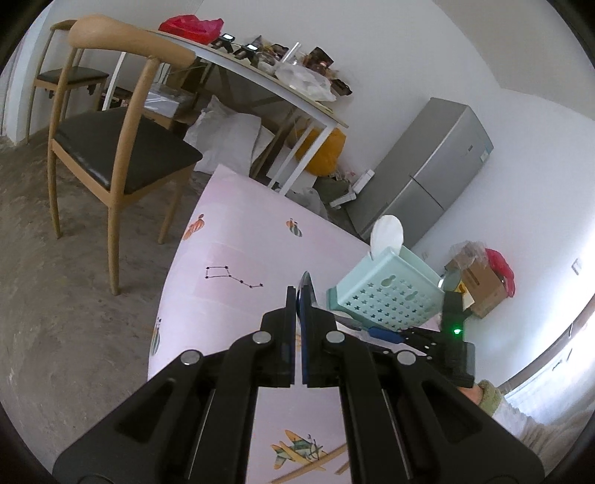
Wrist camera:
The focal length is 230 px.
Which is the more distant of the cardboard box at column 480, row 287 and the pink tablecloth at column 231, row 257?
cardboard box
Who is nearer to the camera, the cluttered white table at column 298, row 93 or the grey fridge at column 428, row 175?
cluttered white table
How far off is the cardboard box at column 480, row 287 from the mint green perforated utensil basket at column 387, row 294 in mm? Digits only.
1374
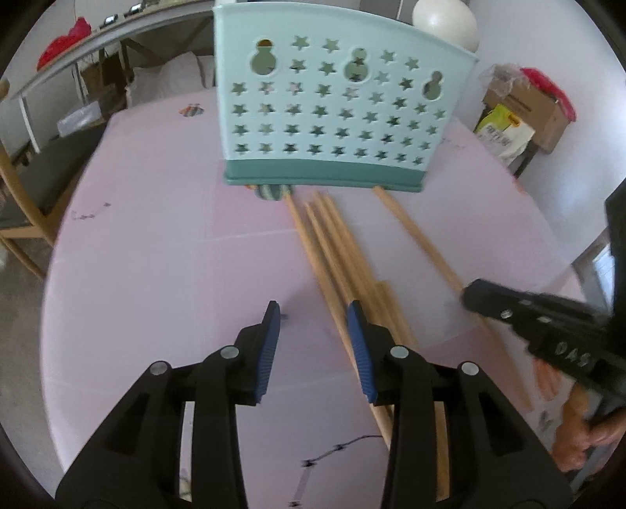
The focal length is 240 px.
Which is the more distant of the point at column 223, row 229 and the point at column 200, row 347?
point at column 223, row 229
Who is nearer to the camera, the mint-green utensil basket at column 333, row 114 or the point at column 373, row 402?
point at column 373, row 402
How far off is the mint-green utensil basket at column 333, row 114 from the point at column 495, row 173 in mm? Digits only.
309
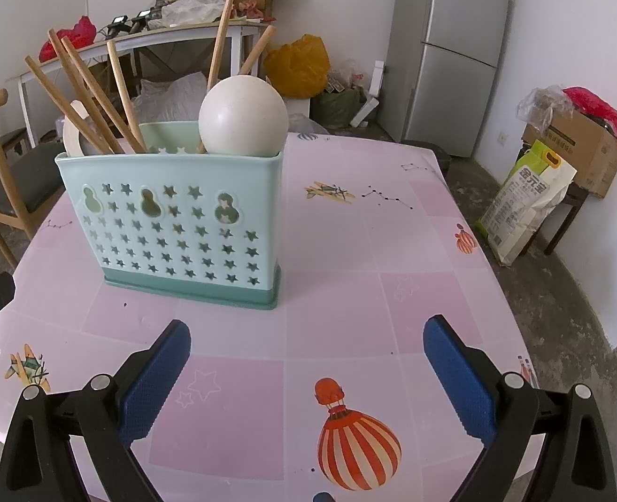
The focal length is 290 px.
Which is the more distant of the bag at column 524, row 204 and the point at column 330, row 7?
point at column 330, row 7
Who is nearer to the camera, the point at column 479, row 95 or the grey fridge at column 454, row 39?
grey fridge at column 454, row 39
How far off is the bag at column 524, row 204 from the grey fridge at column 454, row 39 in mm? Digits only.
1095
